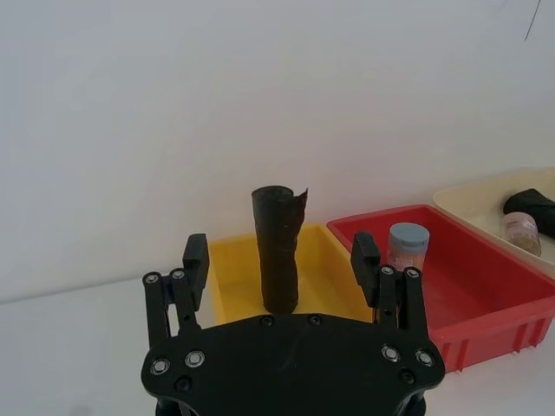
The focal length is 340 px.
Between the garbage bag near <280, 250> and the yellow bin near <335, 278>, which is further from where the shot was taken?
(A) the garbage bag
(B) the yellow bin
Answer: B
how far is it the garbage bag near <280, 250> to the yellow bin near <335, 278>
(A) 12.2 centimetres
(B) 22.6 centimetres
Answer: A
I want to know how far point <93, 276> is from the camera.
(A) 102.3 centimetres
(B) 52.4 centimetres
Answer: B
